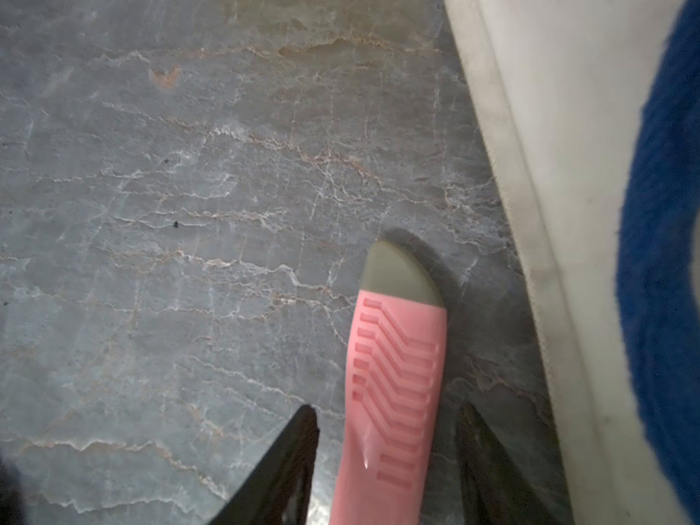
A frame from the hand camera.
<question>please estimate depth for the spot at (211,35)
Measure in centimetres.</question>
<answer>17.6 centimetres</answer>
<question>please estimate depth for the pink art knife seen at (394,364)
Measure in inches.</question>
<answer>3.9 inches</answer>
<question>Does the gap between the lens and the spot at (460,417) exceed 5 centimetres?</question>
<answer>Yes</answer>
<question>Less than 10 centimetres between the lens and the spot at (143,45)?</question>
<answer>No</answer>
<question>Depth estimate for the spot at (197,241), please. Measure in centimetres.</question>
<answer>15.0 centimetres</answer>
